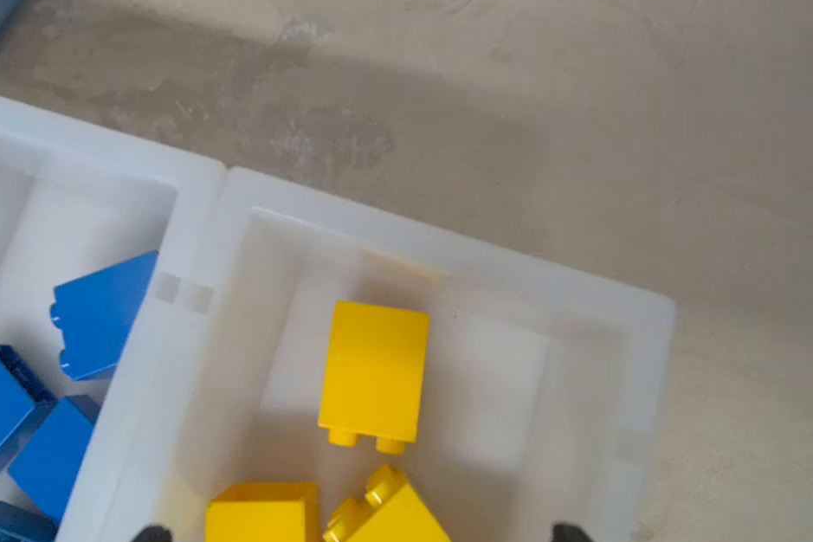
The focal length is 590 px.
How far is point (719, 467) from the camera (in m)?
0.207
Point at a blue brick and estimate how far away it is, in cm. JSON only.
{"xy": [95, 305], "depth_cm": 20.2}
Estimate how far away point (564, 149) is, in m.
0.234
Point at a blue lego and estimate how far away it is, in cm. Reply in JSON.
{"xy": [3, 539], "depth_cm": 20.2}
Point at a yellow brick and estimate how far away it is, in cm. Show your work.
Position in the image: (378, 338)
Opposite edges: (326, 371), (422, 385)
Apparent size = √((422 - 326)² + (385 - 371)²) = 97 px
True size ≈ 3.1 cm
Depth = focal length · true size / apparent size = 590 · 3.1 / 97 = 18.9 cm
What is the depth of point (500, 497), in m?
0.208
